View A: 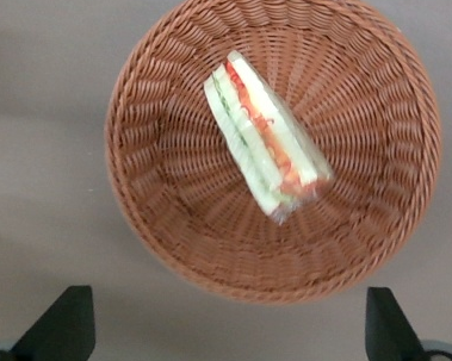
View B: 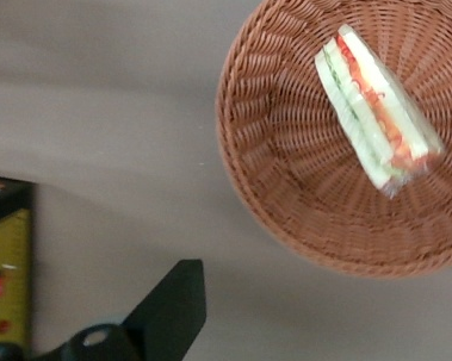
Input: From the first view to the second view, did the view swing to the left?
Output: yes
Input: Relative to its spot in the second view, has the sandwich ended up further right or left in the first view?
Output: left
